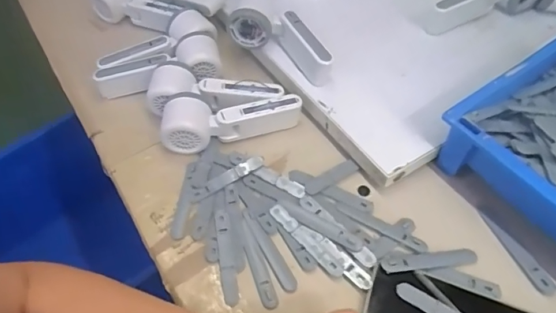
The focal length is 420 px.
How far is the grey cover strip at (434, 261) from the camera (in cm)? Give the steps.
Edge pixels: (380, 265), (476, 255)
Physical size ≈ 9.1 cm
Size in the image = sqrt((476 - 380)^2 + (265 - 255)^2) = 97 px
Depth = focal length * physical size / size in the image = 420 * 9.1 / 97 = 39.4 cm
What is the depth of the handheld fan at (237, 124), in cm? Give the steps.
Edge pixels: (160, 124), (299, 121)
Physical size ≈ 16.4 cm
Size in the image = sqrt((299 - 160)^2 + (124 - 121)^2) = 139 px
Depth = focal length * physical size / size in the image = 420 * 16.4 / 139 = 49.6 cm
